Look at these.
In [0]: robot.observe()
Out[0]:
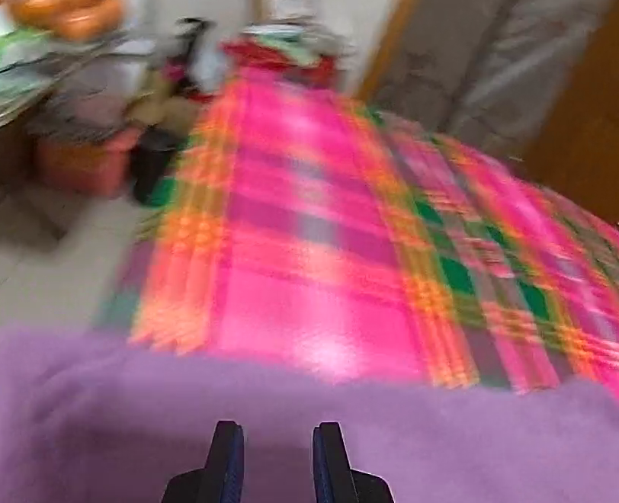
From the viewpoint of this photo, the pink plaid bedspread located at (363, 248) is 0.301 m away.
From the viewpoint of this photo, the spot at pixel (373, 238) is 0.316 m away.
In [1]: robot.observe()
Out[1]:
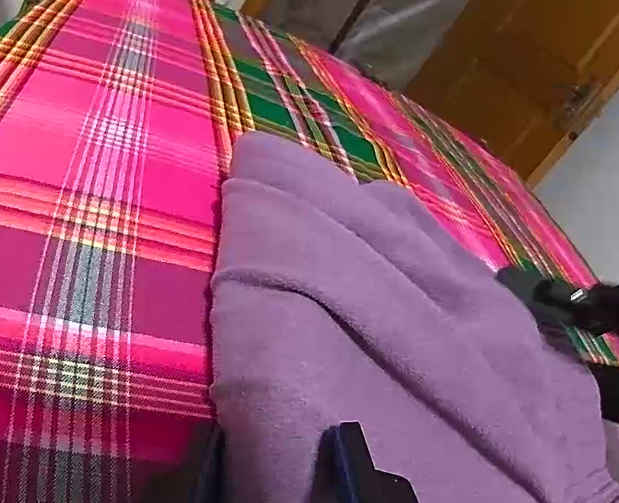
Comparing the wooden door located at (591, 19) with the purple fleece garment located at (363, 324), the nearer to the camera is the purple fleece garment.
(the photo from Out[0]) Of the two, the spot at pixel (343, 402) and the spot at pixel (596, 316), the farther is the spot at pixel (596, 316).
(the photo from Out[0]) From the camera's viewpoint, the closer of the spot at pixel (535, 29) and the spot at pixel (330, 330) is the spot at pixel (330, 330).
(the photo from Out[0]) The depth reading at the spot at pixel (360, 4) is 1.427 m.
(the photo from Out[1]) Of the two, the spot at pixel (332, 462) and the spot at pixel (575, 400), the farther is the spot at pixel (575, 400).
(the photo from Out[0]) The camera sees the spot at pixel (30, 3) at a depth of 0.710 m.
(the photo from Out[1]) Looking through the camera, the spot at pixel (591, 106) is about 1.036 m away.
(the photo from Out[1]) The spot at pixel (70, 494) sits 0.091 m from the camera.
